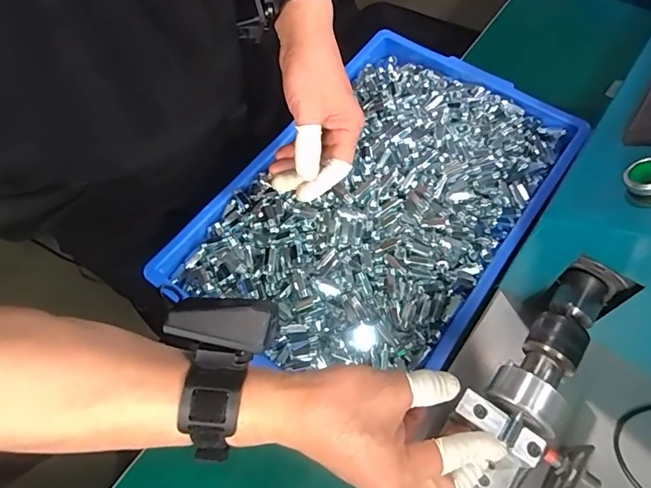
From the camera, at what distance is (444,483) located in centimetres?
32.4

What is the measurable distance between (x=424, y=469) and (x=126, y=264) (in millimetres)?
397

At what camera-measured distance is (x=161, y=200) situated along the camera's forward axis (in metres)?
0.562

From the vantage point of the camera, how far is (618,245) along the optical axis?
0.391 metres

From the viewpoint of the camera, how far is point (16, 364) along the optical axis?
11.49 inches

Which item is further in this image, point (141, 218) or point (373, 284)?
point (141, 218)

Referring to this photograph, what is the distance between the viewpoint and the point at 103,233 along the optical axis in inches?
21.39

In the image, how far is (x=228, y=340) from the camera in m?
0.318

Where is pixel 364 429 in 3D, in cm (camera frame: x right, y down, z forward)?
(2.6, 11.2, 29.7)

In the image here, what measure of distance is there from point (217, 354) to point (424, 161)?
28.0cm

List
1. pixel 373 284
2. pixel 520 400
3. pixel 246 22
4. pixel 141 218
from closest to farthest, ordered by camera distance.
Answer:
pixel 520 400 → pixel 246 22 → pixel 373 284 → pixel 141 218

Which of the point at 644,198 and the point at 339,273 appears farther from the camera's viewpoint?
the point at 339,273

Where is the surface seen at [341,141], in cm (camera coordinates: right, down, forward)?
(1.5, -9.1, 40.8)

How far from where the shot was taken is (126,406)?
29.6 centimetres

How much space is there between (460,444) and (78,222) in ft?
1.476

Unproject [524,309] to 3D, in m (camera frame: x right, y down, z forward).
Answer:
(0.191, 0.061, 0.438)

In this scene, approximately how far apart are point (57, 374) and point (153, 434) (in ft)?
0.222

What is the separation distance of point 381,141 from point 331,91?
4.70 inches

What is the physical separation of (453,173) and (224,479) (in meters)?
0.357

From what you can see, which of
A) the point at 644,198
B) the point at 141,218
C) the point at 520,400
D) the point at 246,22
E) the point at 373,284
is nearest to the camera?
the point at 644,198

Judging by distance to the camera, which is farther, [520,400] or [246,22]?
[246,22]

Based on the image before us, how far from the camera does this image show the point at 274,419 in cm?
30.5

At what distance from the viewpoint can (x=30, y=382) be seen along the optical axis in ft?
0.956
